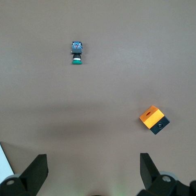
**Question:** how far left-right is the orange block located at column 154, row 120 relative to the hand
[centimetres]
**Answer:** 19.0 centimetres to the right

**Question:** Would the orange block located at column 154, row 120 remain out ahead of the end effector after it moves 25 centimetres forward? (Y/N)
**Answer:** Y

